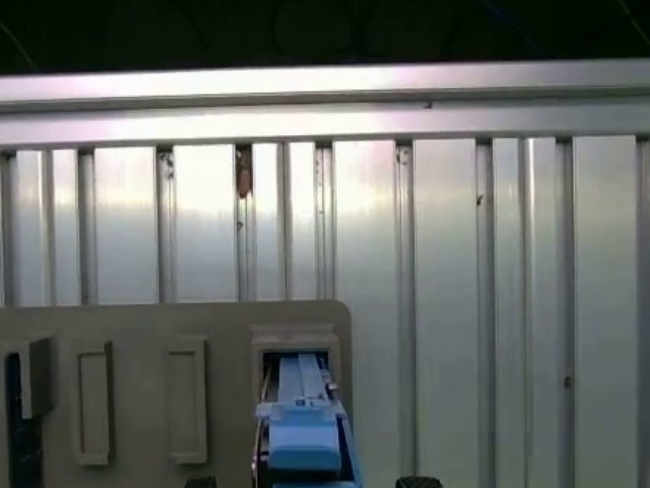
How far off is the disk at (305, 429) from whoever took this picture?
Approximately 13.3 centimetres.

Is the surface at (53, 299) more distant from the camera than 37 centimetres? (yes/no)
no

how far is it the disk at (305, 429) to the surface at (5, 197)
23.1 centimetres

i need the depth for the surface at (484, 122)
It's 30.2 centimetres away.

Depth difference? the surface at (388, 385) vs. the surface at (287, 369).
6.9 centimetres.

